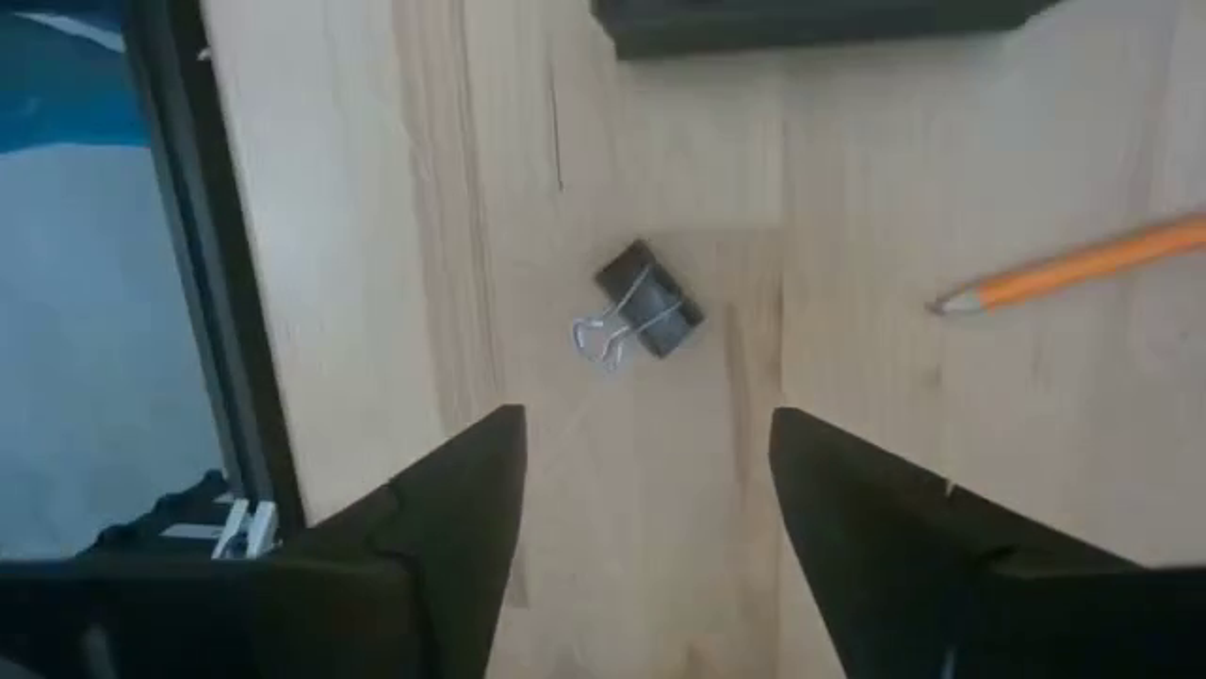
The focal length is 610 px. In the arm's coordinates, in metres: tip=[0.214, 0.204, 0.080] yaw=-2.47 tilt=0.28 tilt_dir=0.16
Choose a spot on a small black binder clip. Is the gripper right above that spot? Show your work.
Small black binder clip: at (641, 312)
Where the gripper would land: (705, 341)
Gap right in the picture ~ -0.019 m
Gap up in the picture ~ 0.010 m
Picture right, in the arm's axes = (cos(yaw), sin(yaw)) = (cos(-2.47), sin(-2.47)) = (-0.783, -0.622)
Picture up, in the arm's axes = (-sin(yaw), cos(yaw)) = (0.622, -0.783)
Move = gap right * picture right + gap up * picture up = -0.019 * (-0.783, -0.622) + 0.010 * (0.622, -0.783) = (0.021, 0.004) m
Goal = tip + move = (0.214, 0.204) + (0.021, 0.004) = (0.235, 0.208) m
Length of the move = sqrt(0.021**2 + 0.004**2) = 0.021 m
Lined up (within 0.02 m)? 0.021 >= 0.02, so no
